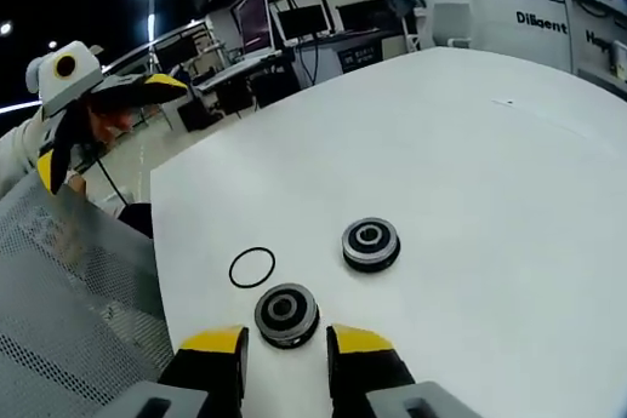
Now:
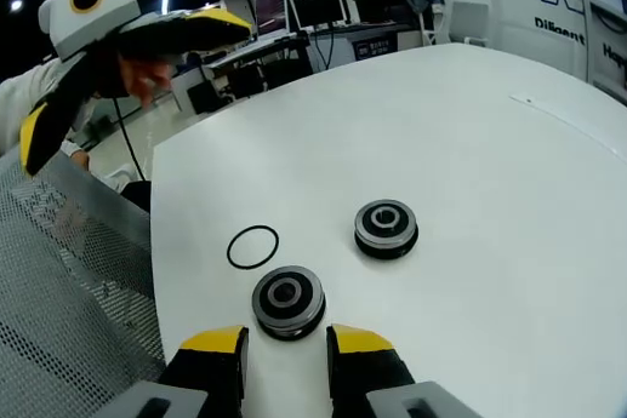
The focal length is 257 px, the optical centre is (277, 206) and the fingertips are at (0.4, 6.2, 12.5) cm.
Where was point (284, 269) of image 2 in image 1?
[281, 287]
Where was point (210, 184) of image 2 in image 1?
[207, 209]
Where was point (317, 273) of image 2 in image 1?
[310, 289]
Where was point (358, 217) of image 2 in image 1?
[344, 236]
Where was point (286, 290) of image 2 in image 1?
[284, 305]
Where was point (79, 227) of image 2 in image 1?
[82, 252]
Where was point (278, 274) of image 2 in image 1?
[276, 291]
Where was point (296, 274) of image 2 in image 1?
[292, 291]
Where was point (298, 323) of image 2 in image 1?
[296, 333]
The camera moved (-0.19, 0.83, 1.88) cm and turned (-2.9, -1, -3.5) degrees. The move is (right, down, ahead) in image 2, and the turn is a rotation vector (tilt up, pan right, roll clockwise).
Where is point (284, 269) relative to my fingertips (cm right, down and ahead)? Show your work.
Same point in image 1: (281, 287)
Lens distortion: small
Corrected for the turn = (281, 287) rotated by (2.9, 1, 3.5) degrees = (281, 273)
Disparity in y = 273 - 269 = 4 px, too small to triangulate
Depth ≈ 15.2 cm
Right of the camera = (x - centre x) × depth / focal length = (284 - 277) × 15.2 / 257 = 0.4 cm
Down from the camera = (y - centre y) × depth / focal length = (269 - 206) × 15.2 / 257 = 3.7 cm
From the fingertips = (right, down, depth) - fingertips = (0.4, 3.7, 15.2) - (0.4, 6.2, 12.5) = (0.0, -2.5, 2.7) cm
If I closed now, would that point be between the fingertips? no
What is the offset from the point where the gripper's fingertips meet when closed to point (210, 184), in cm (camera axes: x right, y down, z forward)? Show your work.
Same point in image 1: (207, 209)
Lens distortion: small
Corrected for the turn = (207, 209) rotated by (2.9, 1, 3.5) degrees = (212, 192)
Disparity in y = 192 - 184 = 8 px, too small to triangulate
Depth ≈ 29.9 cm
Right of the camera ≈ -8.0 cm
Down from the camera ≈ -2.6 cm
From the fingertips = (right, down, depth) - fingertips = (-8.0, -2.6, 29.9) - (0.4, 6.2, 12.5) = (-8.4, -8.8, 17.4) cm
If I closed now, would that point be between the fingertips? no
